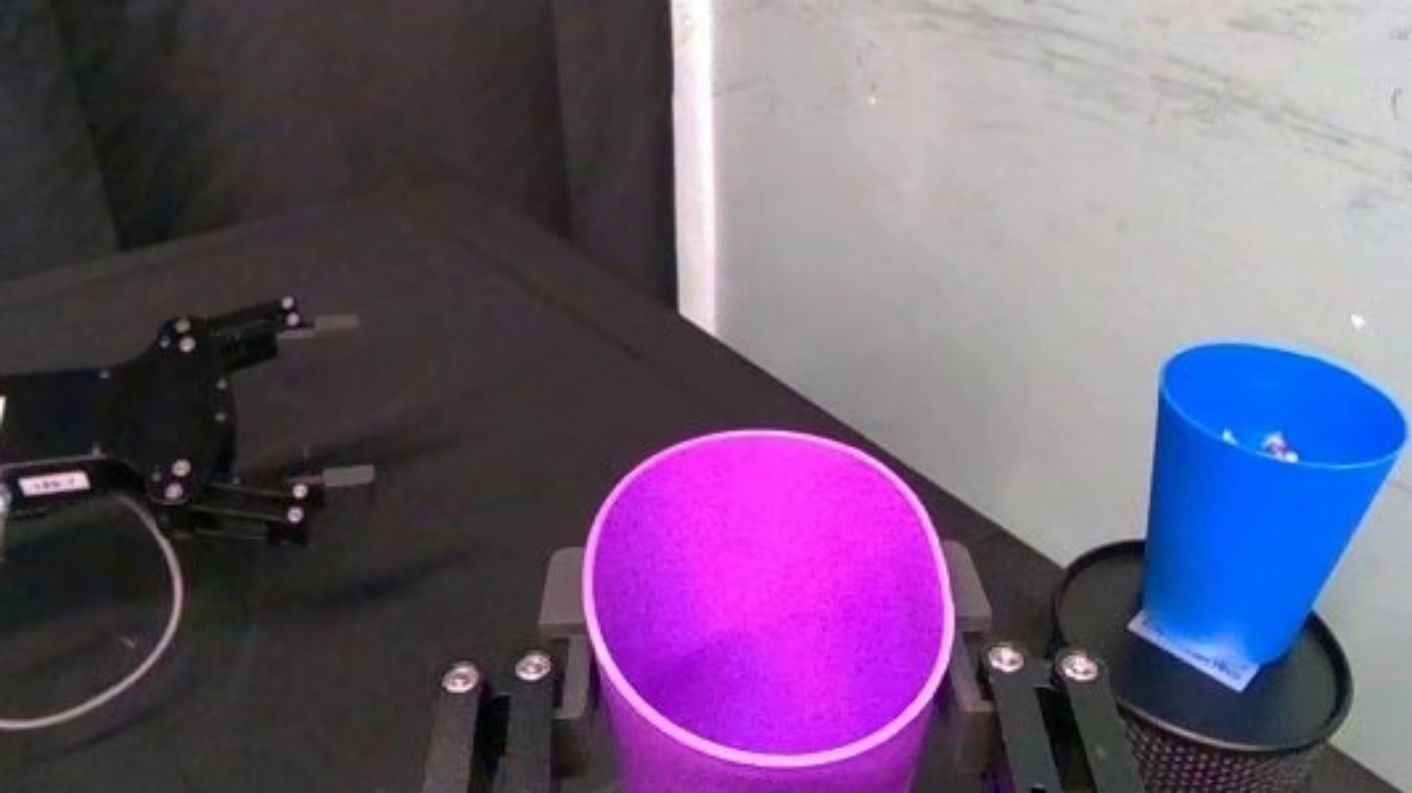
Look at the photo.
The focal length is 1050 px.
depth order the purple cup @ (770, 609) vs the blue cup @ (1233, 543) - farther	the blue cup
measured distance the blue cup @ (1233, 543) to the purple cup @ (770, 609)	18.3 cm
